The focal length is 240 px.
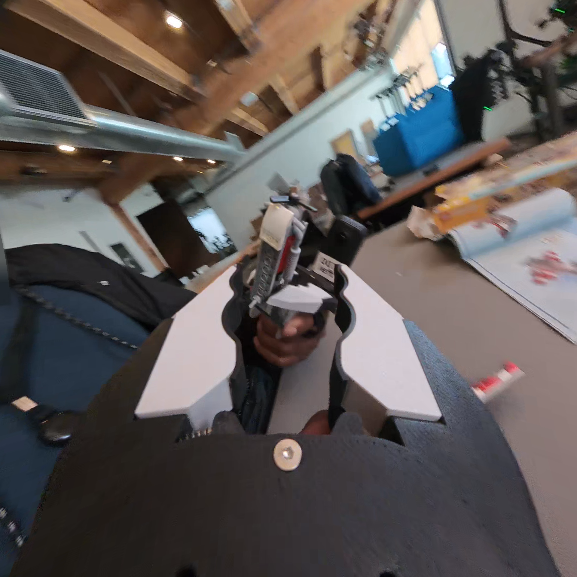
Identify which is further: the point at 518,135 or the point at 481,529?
the point at 518,135

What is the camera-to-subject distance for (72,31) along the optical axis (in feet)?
7.25

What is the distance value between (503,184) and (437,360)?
0.49 meters

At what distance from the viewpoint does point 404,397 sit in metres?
0.07

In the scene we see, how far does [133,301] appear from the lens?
0.40m

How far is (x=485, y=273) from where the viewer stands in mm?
311

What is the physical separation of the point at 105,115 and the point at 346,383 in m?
3.73

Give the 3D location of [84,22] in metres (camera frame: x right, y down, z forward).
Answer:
(-1.878, -2.451, 2.230)

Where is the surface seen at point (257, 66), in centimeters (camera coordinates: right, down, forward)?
(-51.9, -366.7, 400.0)

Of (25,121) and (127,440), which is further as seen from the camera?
(25,121)

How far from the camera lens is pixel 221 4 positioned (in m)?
2.69

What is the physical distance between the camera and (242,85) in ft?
13.59

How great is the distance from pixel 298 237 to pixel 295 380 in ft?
0.76

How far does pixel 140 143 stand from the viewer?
10.685 ft

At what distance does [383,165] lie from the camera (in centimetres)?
159.8

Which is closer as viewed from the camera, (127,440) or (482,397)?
(127,440)

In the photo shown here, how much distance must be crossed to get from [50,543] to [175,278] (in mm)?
2731
